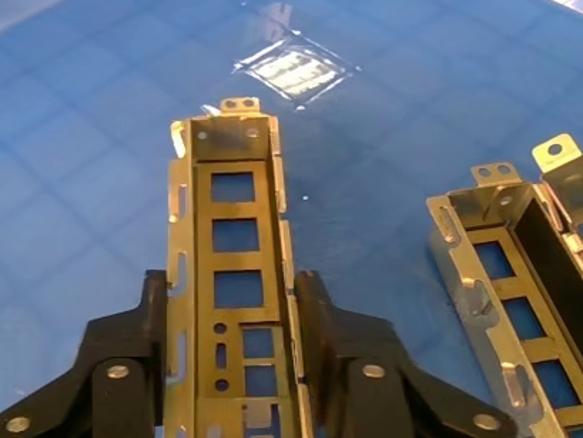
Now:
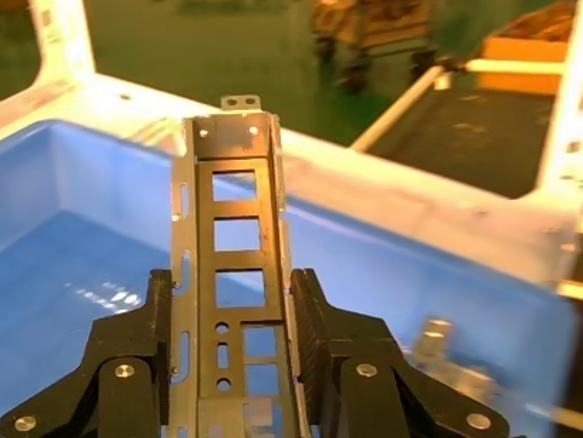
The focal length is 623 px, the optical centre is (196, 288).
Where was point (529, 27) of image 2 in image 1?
out of view
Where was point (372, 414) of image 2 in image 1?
on the gripper
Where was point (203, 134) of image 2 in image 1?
moved
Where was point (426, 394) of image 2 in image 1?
on the gripper
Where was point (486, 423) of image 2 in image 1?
on the gripper
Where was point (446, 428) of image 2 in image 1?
on the gripper
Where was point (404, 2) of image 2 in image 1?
out of view
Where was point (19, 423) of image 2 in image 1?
on the gripper
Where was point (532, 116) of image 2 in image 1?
out of view
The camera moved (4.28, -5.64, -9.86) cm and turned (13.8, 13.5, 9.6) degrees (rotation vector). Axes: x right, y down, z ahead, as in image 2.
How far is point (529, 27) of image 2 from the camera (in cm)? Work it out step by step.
Same point in image 1: out of view, so can't triangulate
Estimated depth ≈ 163.7 cm
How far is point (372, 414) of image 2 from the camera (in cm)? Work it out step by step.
Same point in image 1: it moves with the camera, so can't triangulate
Estimated depth ≈ 10.7 cm
